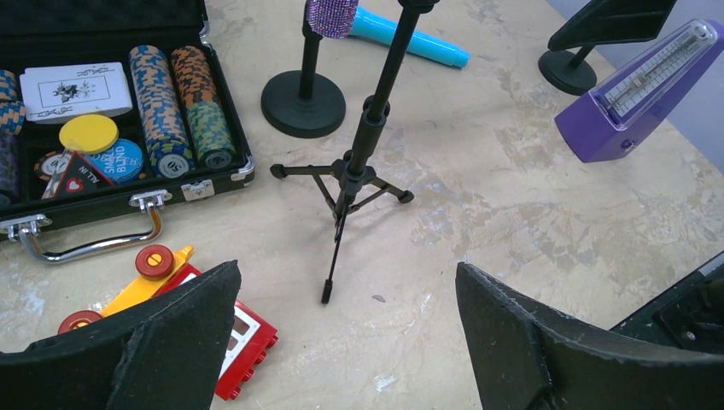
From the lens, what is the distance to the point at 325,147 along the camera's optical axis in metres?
0.46

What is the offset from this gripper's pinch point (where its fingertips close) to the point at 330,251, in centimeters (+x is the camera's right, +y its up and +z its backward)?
(-3.1, -2.2, -24.3)

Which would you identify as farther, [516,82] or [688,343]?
[516,82]

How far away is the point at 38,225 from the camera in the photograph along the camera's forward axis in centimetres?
31.1

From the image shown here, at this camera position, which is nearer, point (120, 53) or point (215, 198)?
point (215, 198)

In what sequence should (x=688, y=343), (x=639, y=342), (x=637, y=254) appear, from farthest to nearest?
(x=637, y=254) → (x=688, y=343) → (x=639, y=342)

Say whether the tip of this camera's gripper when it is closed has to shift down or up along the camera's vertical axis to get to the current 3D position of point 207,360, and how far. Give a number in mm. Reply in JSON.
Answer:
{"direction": "down", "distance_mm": 23}

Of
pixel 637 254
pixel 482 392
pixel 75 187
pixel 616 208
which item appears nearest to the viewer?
pixel 482 392

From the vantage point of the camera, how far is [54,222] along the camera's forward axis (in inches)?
12.68

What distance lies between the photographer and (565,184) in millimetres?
527

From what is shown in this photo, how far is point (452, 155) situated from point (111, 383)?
47.6 cm

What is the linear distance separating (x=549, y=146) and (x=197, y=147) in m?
0.49

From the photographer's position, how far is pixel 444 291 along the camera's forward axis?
15.68 inches

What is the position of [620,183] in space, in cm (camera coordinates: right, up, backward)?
(38.7, 3.8, -55.6)

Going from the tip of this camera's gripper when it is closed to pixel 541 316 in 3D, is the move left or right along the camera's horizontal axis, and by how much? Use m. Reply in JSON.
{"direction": "right", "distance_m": 0.051}

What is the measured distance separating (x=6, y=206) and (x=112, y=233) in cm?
7.7

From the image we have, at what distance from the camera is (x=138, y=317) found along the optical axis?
87 mm

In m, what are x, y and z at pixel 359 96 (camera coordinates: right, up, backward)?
(-0.011, 0.159, -0.521)

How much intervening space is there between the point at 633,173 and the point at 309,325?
0.55 metres

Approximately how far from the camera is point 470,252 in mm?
431

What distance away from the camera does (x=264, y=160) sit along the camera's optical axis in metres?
0.43

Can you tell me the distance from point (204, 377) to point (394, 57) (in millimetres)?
199

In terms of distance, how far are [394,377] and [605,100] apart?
1.594 feet

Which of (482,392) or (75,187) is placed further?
(75,187)

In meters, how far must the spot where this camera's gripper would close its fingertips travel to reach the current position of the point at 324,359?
0.22

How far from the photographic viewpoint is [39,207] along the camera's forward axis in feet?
1.02

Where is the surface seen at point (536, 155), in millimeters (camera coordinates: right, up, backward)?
(251, 79, -543)
